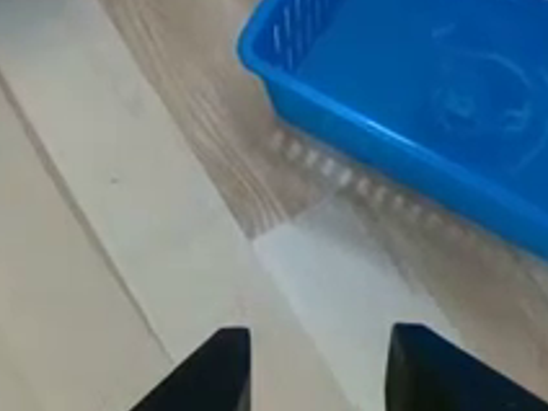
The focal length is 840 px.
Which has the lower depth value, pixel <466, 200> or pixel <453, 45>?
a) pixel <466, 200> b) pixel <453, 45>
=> a
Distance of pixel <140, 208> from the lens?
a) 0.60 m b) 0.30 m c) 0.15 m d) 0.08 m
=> b
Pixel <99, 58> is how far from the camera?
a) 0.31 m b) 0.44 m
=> a
